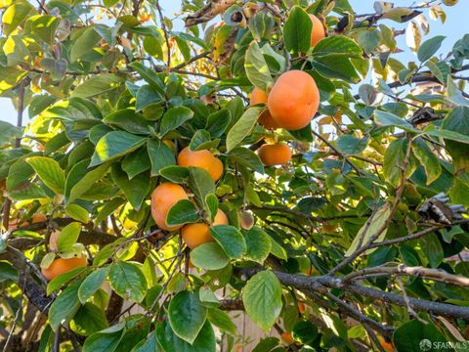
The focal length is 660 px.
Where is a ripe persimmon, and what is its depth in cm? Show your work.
Position in the image: (293, 100)
Endpoints: (287, 128), (300, 70)
Apparent span = sqrt((300 - 287)**2 + (128 - 70)**2) = 59 px
Real span ~ 9.2 cm
Distance = focal length * real span / apparent span = 660 * 9.2 / 59 = 102.9 cm
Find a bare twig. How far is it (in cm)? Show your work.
Position in the image: (386, 222)
Endpoints: (333, 274), (411, 139)
Apparent span = sqrt((411 - 333)**2 + (274 - 139)**2) = 156 px
Real span ~ 22.9 cm
Distance = focal length * real span / apparent span = 660 * 22.9 / 156 = 96.9 cm
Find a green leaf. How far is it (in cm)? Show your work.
Position in the image: (73, 110)
Endpoints: (42, 111), (100, 110)
Apparent span = sqrt((100 - 42)**2 + (111 - 110)**2) = 58 px
Real span ~ 10.2 cm
Distance = focal length * real span / apparent span = 660 * 10.2 / 58 = 116.1 cm
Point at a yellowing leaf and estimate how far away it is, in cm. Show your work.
Position in the image: (371, 229)
Endpoints: (346, 256), (390, 205)
Apparent span = sqrt((390 - 346)**2 + (256 - 205)**2) = 67 px
Real span ~ 11.5 cm
Distance = focal length * real span / apparent span = 660 * 11.5 / 67 = 113.3 cm
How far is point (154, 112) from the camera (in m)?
1.136
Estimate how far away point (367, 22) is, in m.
1.501
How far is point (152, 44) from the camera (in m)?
1.501
